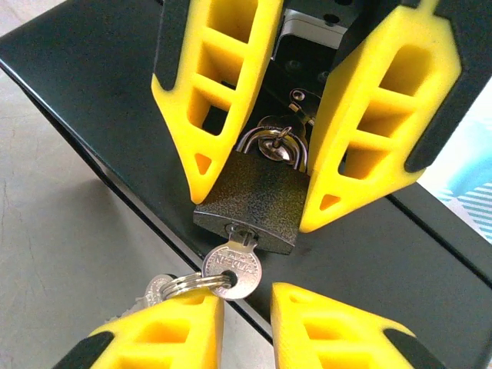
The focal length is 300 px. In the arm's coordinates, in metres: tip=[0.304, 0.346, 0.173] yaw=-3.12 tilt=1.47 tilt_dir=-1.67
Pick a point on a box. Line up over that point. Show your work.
Box: at (92, 84)
Where the gripper would land: (247, 299)
Gap right in the picture ≈ -0.075 m
Gap up in the picture ≈ 0.066 m
Picture right, in the arm's axes = (cos(yaw), sin(yaw)) = (cos(-3.12), sin(-3.12)) = (-1.000, -0.022)
Picture up, in the arm's axes = (-sin(yaw), cos(yaw)) = (0.022, -1.000)
Move = gap right * picture right + gap up * picture up = -0.075 * (-1.000, -0.022) + 0.066 * (0.022, -1.000) = (0.076, -0.064) m
Target = tip + move = (0.304, 0.346) + (0.076, -0.064) = (0.380, 0.282) m
Length of the move = sqrt(0.076^2 + (-0.064)^2) = 0.099 m
Lined up already (within 0.02 m)? 0.099 >= 0.02, so no
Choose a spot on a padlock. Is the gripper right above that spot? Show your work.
Padlock: at (250, 204)
Where the gripper would land: (247, 299)
Gap right in the picture ≈ -0.019 m
Gap up in the picture ≈ 0.015 m
Picture right, in the arm's axes = (cos(yaw), sin(yaw)) = (cos(-3.12), sin(-3.12)) = (-1.000, -0.022)
Picture up, in the arm's axes = (-sin(yaw), cos(yaw)) = (0.022, -1.000)
Move = gap right * picture right + gap up * picture up = -0.019 * (-1.000, -0.022) + 0.015 * (0.022, -1.000) = (0.019, -0.015) m
Target = tip + move = (0.304, 0.346) + (0.019, -0.015) = (0.323, 0.331) m
Length of the move = sqrt(0.019^2 + (-0.015)^2) = 0.024 m
Lined up (within 0.02 m)? 0.024 >= 0.02, so no
